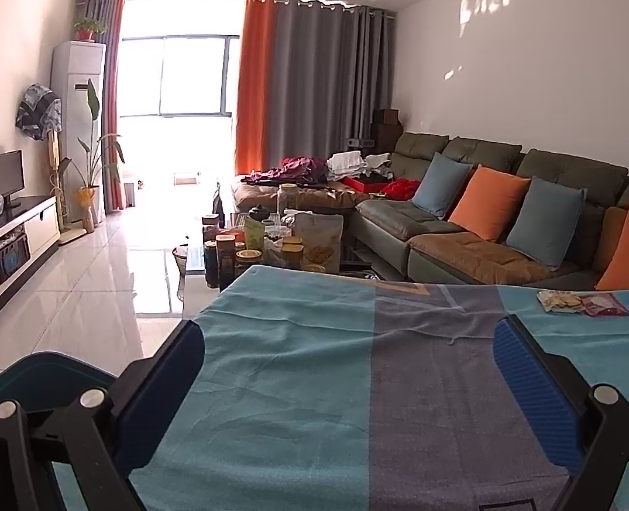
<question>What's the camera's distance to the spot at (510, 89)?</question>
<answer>188.8 centimetres.</answer>
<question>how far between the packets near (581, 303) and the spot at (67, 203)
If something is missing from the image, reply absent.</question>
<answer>328.2 centimetres.</answer>
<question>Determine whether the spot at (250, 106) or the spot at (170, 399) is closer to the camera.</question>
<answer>The spot at (170, 399).</answer>
